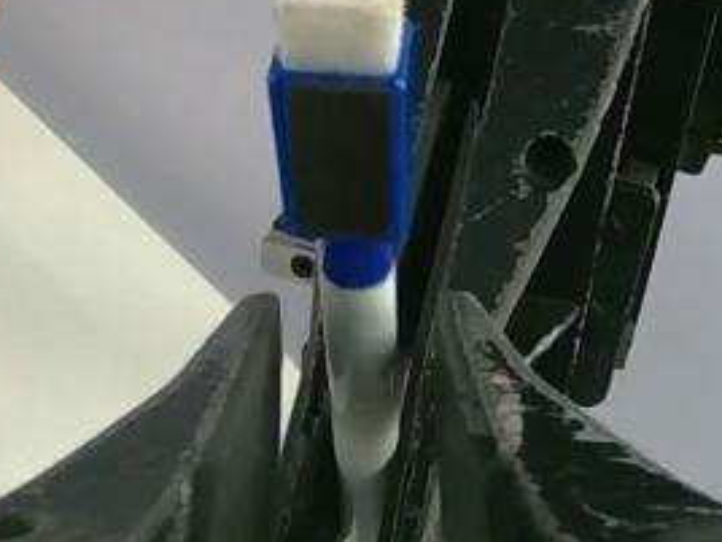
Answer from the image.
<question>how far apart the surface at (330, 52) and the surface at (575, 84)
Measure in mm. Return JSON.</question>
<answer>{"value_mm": 75}</answer>
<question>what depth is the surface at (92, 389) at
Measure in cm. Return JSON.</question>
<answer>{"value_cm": 54.2}</answer>
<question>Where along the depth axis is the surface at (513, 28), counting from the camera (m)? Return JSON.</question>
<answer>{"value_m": 0.162}</answer>
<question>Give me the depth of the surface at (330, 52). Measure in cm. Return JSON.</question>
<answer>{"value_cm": 9.6}</answer>
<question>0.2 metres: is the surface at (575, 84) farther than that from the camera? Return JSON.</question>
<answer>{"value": false}</answer>
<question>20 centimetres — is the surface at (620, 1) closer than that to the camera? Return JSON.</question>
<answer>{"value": true}</answer>
